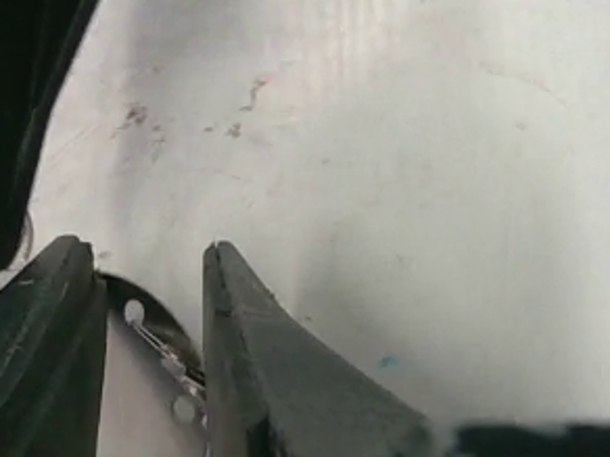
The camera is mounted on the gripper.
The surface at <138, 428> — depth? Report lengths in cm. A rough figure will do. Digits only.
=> 18
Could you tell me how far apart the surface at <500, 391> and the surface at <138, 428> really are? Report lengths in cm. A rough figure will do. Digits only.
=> 7
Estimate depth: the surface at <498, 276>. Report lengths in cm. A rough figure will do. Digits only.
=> 17
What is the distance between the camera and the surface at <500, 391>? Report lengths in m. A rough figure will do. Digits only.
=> 0.16
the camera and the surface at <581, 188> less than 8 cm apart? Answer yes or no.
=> no
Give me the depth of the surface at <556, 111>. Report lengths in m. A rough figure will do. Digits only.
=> 0.17
